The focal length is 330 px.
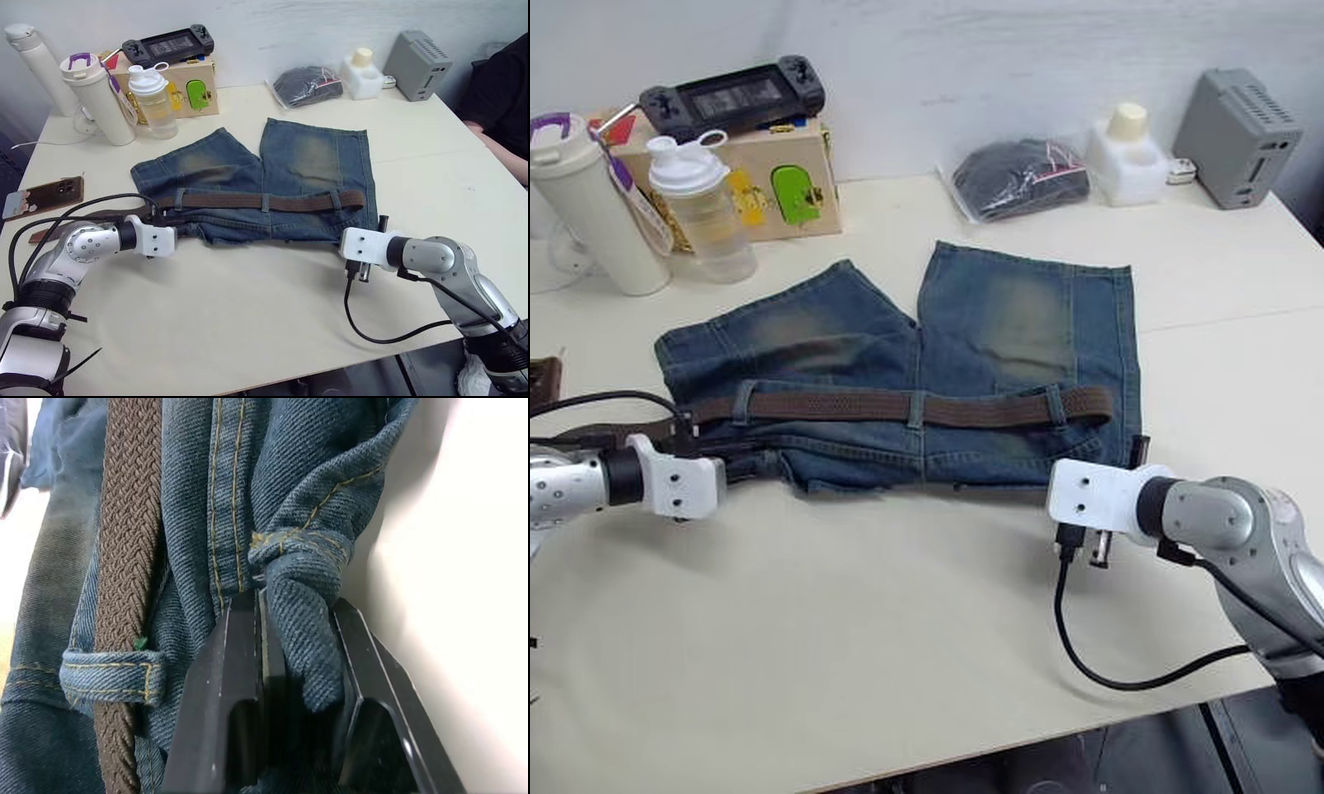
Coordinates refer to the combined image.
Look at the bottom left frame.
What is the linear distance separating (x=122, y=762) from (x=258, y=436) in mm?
94

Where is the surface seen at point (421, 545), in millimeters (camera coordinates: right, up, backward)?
(46, 14, -92)

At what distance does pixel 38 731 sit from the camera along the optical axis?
104 millimetres

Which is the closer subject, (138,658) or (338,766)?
(338,766)

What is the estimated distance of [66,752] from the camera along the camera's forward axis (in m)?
0.105

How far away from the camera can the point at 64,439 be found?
0.179m

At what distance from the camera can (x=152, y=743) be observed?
0.082 m

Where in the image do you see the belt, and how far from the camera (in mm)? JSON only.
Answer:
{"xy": [124, 529], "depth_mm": 99}

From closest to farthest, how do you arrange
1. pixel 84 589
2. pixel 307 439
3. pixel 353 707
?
1. pixel 353 707
2. pixel 307 439
3. pixel 84 589

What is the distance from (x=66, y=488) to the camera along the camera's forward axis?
17.3cm

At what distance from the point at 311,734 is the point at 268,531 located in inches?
1.92

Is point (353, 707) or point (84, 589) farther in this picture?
point (84, 589)

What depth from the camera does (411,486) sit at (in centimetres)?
9.6

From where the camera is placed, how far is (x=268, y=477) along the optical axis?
0.085 meters

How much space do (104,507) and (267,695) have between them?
82 mm

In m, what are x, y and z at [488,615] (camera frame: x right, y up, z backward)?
(0.057, -0.005, -0.079)

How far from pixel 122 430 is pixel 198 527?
0.050m

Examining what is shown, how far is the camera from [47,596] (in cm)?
14.4
